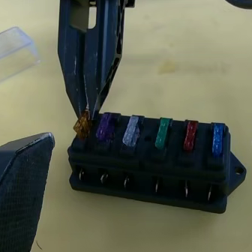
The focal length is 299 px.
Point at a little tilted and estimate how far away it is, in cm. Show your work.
Position in the image: (82, 124)
Opposite edges: (77, 136), (89, 116)
Apparent size = √((89 − 77)² + (136 − 116)²) = 23 px
Actual size ≈ 1.3 cm
Depth = focal length × actual size ÷ apparent size = 299 × 1.3 ÷ 23 = 16.9 cm
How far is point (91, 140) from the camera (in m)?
0.171
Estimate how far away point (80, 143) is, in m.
0.170
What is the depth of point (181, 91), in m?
0.231
